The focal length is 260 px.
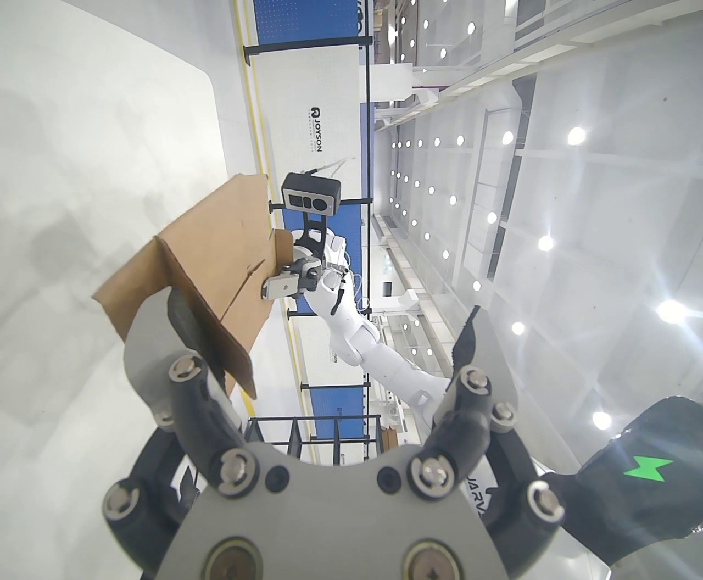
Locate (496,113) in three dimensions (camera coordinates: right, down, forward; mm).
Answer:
(2708, -3055, 4242)

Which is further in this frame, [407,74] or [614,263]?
[407,74]

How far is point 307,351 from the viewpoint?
3.95 m

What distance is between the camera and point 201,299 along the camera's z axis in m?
0.13

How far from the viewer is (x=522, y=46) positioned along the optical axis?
3.12 m

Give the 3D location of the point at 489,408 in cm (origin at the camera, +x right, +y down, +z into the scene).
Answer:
(4.4, 3.3, 7.4)

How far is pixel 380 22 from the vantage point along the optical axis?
447.7 cm

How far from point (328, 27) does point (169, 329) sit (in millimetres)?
3205

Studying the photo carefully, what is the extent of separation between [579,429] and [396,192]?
6.14 m

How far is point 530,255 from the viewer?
3963mm

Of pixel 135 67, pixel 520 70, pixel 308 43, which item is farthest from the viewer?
pixel 520 70

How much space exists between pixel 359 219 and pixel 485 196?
10.364 ft

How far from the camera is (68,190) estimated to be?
0.749 ft

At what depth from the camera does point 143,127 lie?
0.32 meters

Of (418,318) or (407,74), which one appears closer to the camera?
(407,74)

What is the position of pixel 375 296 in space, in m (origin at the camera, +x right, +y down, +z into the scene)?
(0.960, 0.040, 6.454)

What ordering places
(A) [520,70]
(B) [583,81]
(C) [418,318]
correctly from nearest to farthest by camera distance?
(B) [583,81] < (A) [520,70] < (C) [418,318]

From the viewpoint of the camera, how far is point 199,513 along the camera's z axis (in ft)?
0.16

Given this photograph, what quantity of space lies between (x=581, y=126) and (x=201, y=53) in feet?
13.61

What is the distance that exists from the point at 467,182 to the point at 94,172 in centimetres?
585.5

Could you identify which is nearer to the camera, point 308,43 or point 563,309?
point 308,43

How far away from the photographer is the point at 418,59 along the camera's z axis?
4873 millimetres

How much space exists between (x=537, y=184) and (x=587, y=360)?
2542mm
